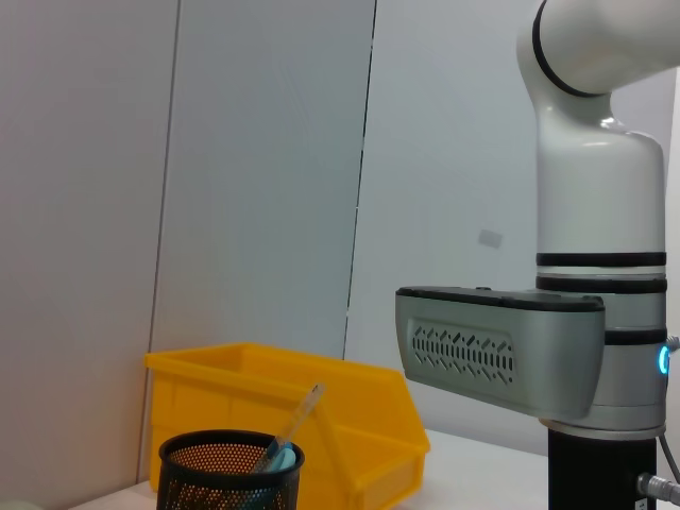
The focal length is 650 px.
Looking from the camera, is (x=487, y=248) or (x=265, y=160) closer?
(x=265, y=160)

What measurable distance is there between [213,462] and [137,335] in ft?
0.69

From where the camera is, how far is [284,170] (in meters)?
0.78

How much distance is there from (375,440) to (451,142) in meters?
0.47

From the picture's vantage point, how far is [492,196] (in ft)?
2.87

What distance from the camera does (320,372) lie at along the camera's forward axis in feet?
2.07

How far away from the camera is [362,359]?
3.120ft

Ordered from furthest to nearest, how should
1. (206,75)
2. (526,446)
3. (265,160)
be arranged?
(526,446) → (265,160) → (206,75)

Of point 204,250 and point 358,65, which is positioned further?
point 358,65

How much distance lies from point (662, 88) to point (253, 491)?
715 millimetres

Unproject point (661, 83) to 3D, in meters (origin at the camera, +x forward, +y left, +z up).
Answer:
(0.797, -0.401, 0.213)

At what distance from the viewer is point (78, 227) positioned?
0.52m

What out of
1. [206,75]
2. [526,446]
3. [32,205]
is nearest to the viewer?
[32,205]

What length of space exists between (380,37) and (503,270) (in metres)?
0.38

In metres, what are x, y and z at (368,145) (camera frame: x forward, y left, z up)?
(0.955, -0.052, 0.166)

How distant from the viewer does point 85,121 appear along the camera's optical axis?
1.696 ft

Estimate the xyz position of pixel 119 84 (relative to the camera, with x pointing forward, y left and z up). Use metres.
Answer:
(0.544, 0.178, 0.145)

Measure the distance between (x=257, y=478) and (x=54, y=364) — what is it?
0.817 feet

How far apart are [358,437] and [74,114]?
1.215 feet

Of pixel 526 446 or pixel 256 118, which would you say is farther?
pixel 526 446

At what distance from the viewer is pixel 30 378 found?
19.48 inches

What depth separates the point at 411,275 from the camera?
92.1 centimetres

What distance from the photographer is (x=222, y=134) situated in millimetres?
668
